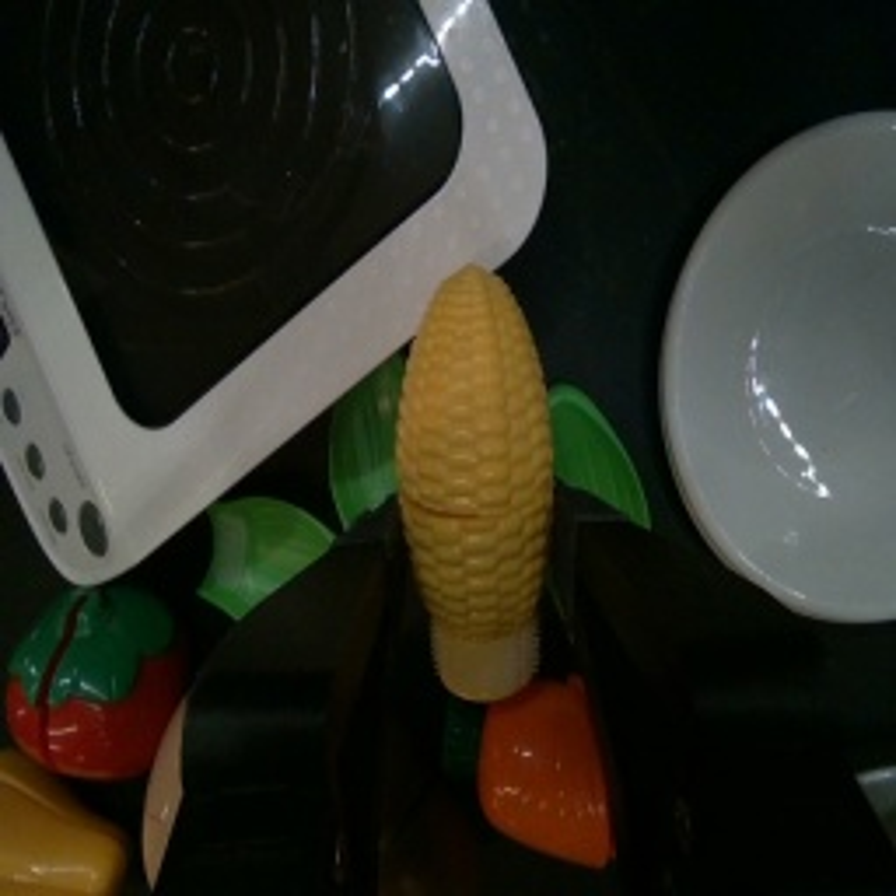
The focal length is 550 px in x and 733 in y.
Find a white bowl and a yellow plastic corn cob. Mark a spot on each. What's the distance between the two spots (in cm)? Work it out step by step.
White bowl: at (778, 393), depth ≈ 16.4 cm
Yellow plastic corn cob: at (474, 425), depth ≈ 11.4 cm
Offset in the image plane ≈ 9.4 cm
Depth offset = 16.4 - 11.4 = 5.0 cm
Total distance = sqrt(offset in the image plane^2 + depth offset^2) = sqrt(9.4^2 + 5.0^2) = 10.6 cm
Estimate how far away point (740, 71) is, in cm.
16.4
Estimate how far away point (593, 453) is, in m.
0.17
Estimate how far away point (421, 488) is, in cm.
11.8
